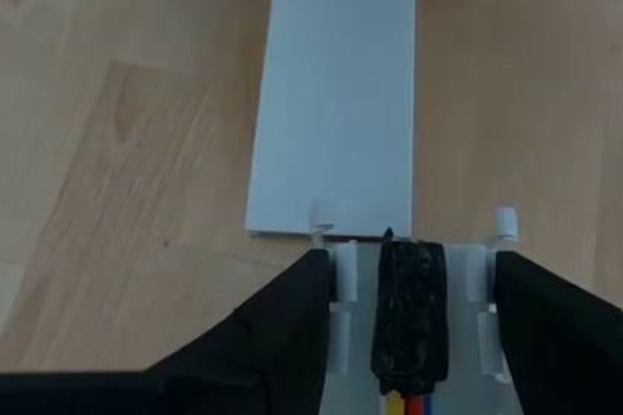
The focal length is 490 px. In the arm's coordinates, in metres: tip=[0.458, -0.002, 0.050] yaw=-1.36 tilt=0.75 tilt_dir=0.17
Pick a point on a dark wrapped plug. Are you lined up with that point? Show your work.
Dark wrapped plug: at (406, 309)
Where the gripper would land if it went straight down: (404, 273)
Error right in the picture ≈ 0.000 m
Error up in the picture ≈ -0.008 m
Picture right, in the arm's axes = (cos(yaw), sin(yaw)) = (cos(-1.36), sin(-1.36)) = (0.209, -0.978)
Picture up, in the arm's axes = (-sin(yaw), cos(yaw)) = (0.978, 0.209)
Move = error right * picture right + error up * picture up = 0.000 * (0.209, -0.978) + (-0.008) * (0.978, 0.209) = (-0.008, -0.002) m
Target = tip + move = (0.458, -0.002) + (-0.008, -0.002) = (0.450, -0.004) m
Distance to move = sqrt((-0.008)^2 + (-0.002)^2) = 0.008 m
Lined up (within 0.02 m)? 0.008 < 0.02, so yes
